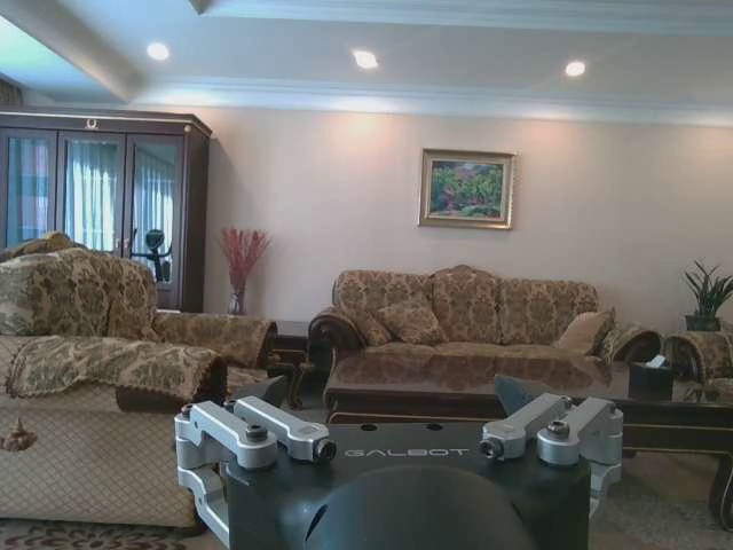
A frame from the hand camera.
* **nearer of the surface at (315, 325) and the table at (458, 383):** table at (458, 383)
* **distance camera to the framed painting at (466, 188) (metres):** 3.82
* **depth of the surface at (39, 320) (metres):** 1.56
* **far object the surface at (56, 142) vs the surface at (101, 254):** surface at (56, 142)
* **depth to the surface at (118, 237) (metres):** 3.42
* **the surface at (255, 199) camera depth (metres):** 3.84
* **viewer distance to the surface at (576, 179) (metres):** 3.84
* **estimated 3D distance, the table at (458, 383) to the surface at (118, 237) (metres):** 2.85
